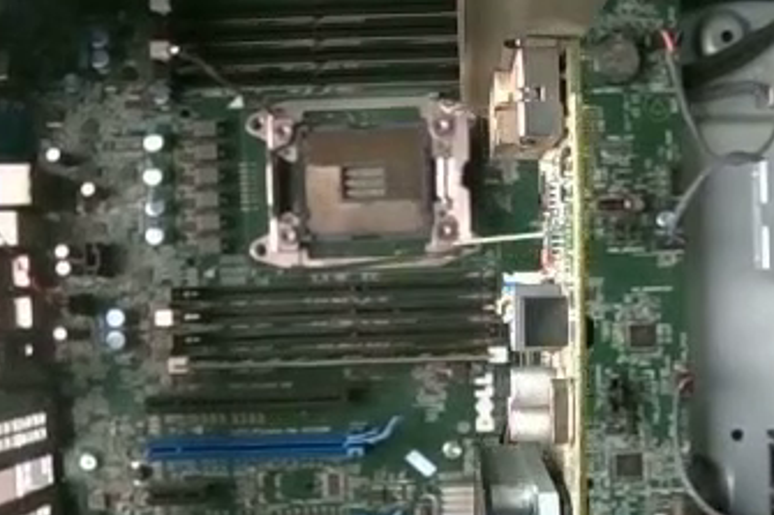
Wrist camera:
How wide does the hand have to open to take the CPU socket?
Answer:
0.086 metres
